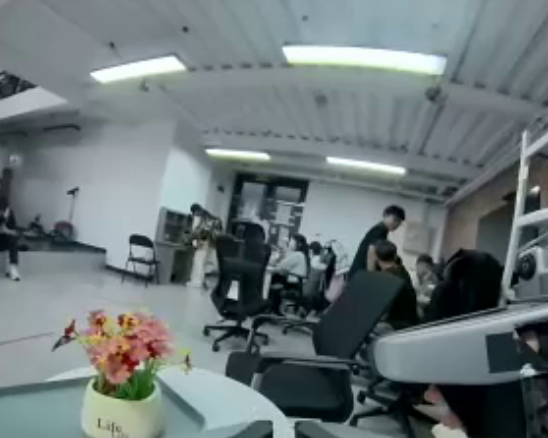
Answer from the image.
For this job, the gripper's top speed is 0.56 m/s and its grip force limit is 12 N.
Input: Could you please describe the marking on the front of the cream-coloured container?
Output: Dark lettering that reads "Life"
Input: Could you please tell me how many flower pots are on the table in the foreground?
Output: One pot
Input: Between the spot at (130, 173) and the spot at (28, 425), what's closest to the camera? Tell me briefly.
Output: The spot at (28, 425), it seems.
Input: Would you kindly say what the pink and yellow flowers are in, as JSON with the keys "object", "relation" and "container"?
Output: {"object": "flowers", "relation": "in", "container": "pot"}
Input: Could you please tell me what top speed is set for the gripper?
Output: The gripper's top speed is set to 0.56 m/s.
